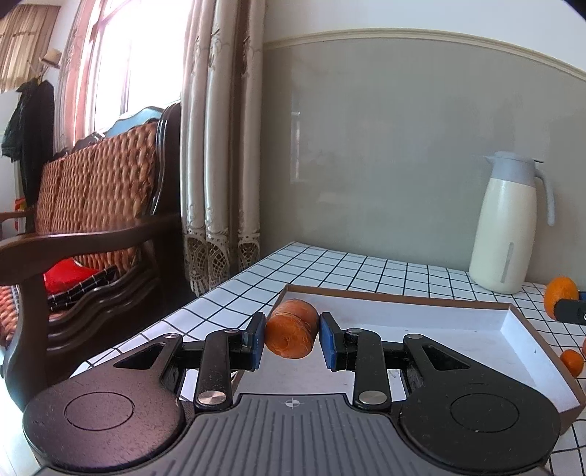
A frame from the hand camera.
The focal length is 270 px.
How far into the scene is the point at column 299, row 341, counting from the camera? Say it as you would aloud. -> five inches
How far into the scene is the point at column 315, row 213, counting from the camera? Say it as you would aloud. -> twenty-seven inches
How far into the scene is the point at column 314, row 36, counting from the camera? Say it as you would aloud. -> twenty-two inches
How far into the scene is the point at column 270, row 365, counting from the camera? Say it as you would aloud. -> eleven inches
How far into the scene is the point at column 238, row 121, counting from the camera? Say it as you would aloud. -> twenty-four inches
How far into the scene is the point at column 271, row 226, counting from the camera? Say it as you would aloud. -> twenty-nine inches
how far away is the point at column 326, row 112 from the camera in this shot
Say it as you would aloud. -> twenty-four inches
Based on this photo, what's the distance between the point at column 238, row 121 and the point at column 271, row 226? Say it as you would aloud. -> twelve inches
